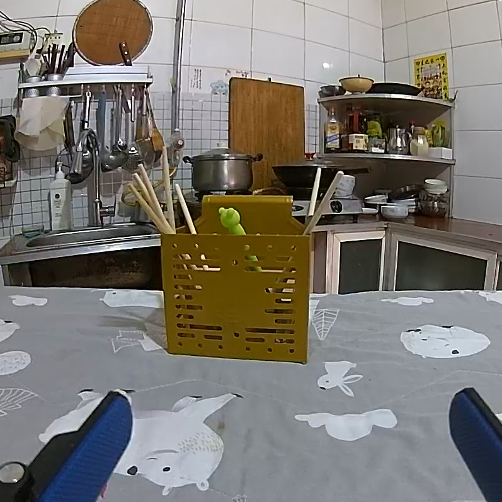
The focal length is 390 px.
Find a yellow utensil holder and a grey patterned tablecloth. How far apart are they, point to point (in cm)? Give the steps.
Yellow utensil holder: at (235, 296), depth ~ 38.5 cm
Grey patterned tablecloth: at (350, 494), depth ~ 21.1 cm
Difference in the image plane ~ 14.6 cm
Depth difference = 38.5 - 21.1 = 17.4 cm
Straight-line distance = sqrt(difference in the image plane**2 + depth difference**2) = sqrt(14.6**2 + 17.4**2) = 22.7 cm
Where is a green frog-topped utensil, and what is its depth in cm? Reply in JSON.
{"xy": [232, 220], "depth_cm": 36.7}
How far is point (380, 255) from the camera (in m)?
1.678
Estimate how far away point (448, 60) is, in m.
1.796
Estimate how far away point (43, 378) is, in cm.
32.0
